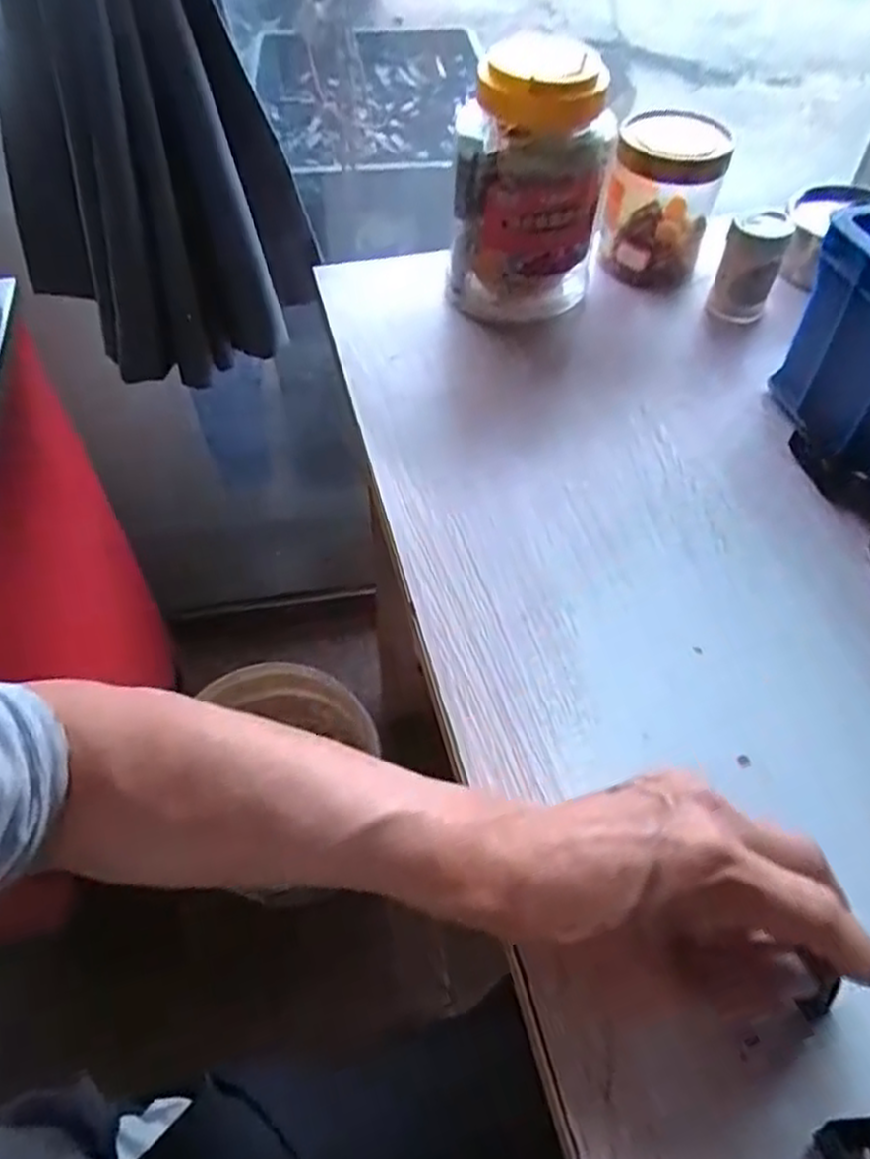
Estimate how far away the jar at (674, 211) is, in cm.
62.7
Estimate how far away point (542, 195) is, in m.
0.525
